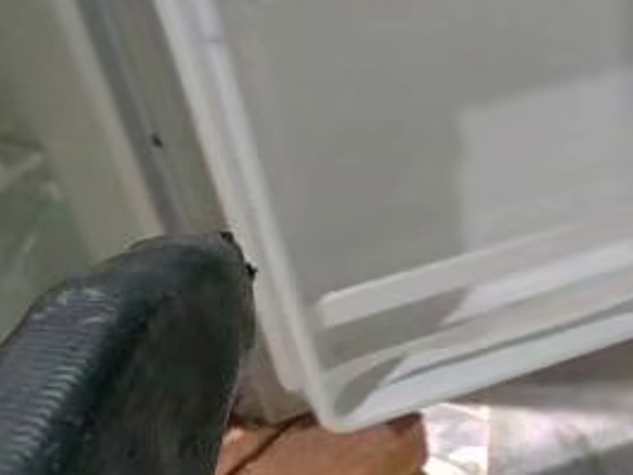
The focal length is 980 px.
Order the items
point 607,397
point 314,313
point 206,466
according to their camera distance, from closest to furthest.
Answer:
1. point 206,466
2. point 314,313
3. point 607,397

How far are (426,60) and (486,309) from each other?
20.9 centimetres

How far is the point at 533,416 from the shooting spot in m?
1.094

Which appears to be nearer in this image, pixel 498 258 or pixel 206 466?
pixel 206 466

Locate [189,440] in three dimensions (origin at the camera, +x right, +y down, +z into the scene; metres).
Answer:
(-0.011, 0.017, 0.087)

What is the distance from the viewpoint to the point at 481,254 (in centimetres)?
71.2

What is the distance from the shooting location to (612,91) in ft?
2.380

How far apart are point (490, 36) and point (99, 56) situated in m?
0.259

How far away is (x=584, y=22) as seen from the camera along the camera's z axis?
0.682m

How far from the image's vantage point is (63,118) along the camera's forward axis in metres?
0.722

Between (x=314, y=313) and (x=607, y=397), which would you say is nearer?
(x=314, y=313)

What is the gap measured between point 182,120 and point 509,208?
0.894 ft

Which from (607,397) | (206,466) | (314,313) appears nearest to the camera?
(206,466)

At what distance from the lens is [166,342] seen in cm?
7.8

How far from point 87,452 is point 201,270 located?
0.080ft

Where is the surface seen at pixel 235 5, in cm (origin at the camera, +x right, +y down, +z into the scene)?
(-4.3, -12.8, 55.5)

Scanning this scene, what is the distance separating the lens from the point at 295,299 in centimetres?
66.6

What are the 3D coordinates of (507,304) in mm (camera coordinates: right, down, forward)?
(151, 53, 758)

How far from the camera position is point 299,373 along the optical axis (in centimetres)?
71.9

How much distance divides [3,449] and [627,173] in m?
0.764

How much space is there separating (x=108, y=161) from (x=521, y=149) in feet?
0.993

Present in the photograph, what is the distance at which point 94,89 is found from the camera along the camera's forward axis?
0.673 m

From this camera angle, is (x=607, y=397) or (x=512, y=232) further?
(x=607, y=397)
